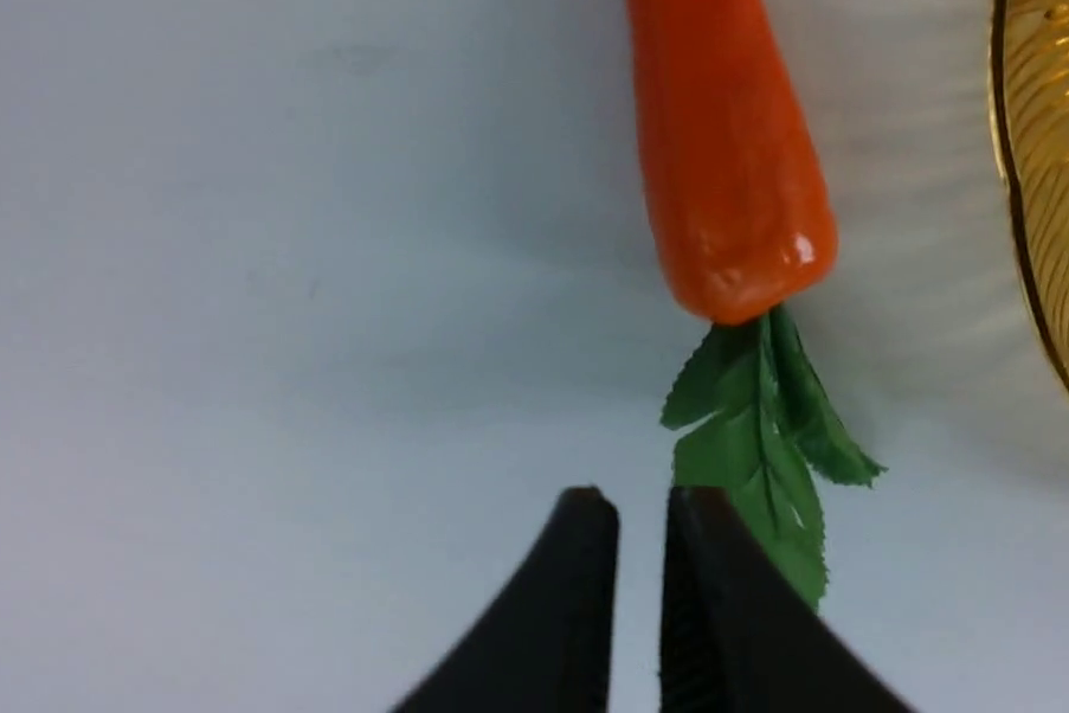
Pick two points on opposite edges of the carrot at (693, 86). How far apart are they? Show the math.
Physical size ≈ 3.3 cm
Edge pixels: (635, 101), (783, 63)
Size in pixels = √((783 − 635)² + (101 − 63)²) = 153 px
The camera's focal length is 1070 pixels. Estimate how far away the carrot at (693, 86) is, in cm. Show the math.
Distance from the camera = focal length × physical size / size in pixels = 1070 × 3.3 / 153 = 23.1 cm
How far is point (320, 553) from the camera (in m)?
0.279
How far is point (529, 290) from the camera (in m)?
0.266
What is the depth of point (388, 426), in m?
0.272
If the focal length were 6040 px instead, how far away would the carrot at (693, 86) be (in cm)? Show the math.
Distance from the camera = focal length × physical size / size in pixels = 6040 × 3.3 / 153 = 130.3 cm
